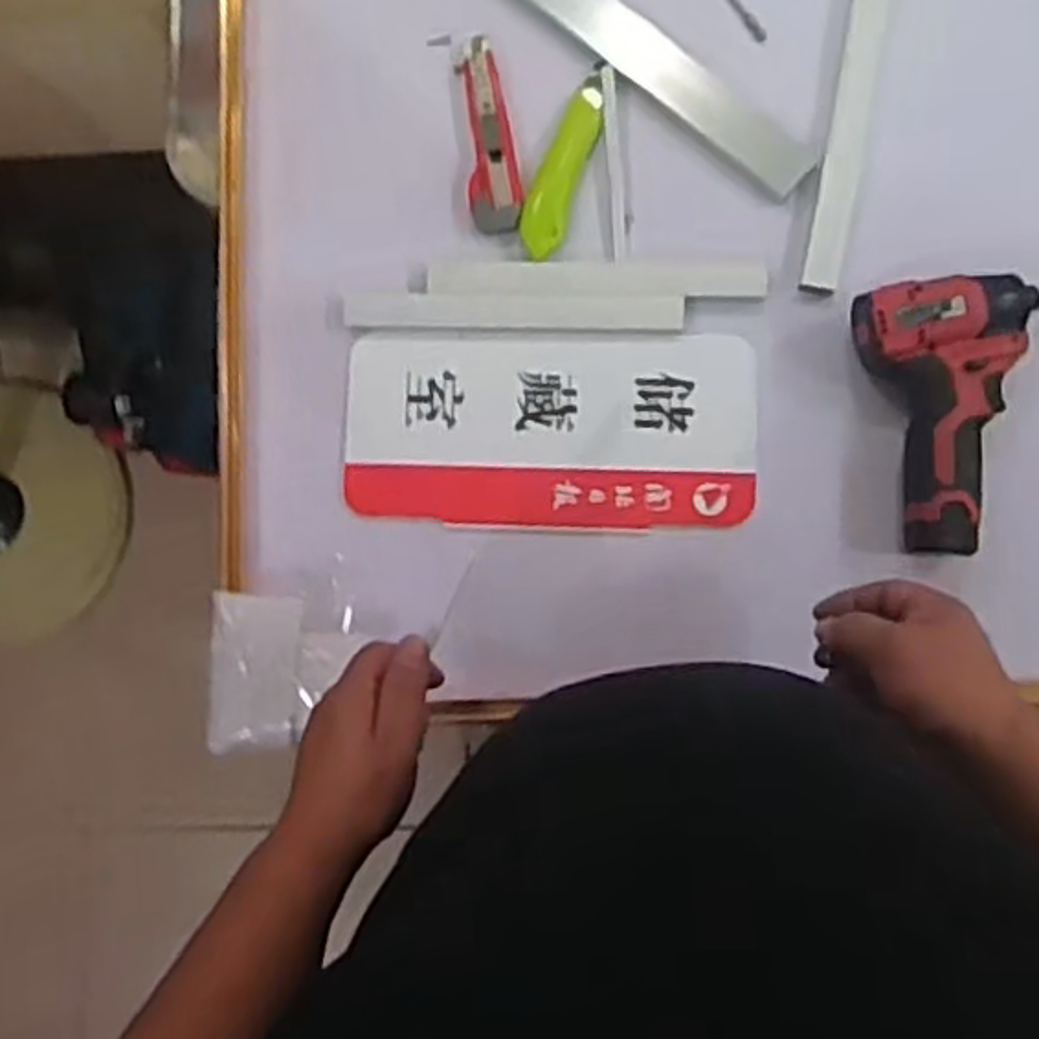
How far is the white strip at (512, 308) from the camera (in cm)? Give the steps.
Edges: (340, 310), (683, 315)
Actual span ≈ 25.2 cm
Apparent span = √((683 - 340)² + (315 - 310)²) = 343 px
Focal length ≈ 1110 px
Depth = focal length × actual span / apparent span = 1110 × 25.2 / 343 = 81.6 cm
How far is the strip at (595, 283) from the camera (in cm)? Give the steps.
Edges: (427, 276), (767, 281)
Actual span ≈ 24.9 cm
Apparent span = √((767 - 427)² + (281 - 276)²) = 340 px
Depth = focal length × actual span / apparent span = 1110 × 24.9 / 340 = 81.3 cm
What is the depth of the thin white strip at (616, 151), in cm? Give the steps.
Edges: (608, 64), (621, 261)
Actual span ≈ 14.6 cm
Apparent span = √((621 - 608)² + (261 - 64)²) = 197 px
Depth = focal length × actual span / apparent span = 1110 × 14.6 / 197 = 82.3 cm
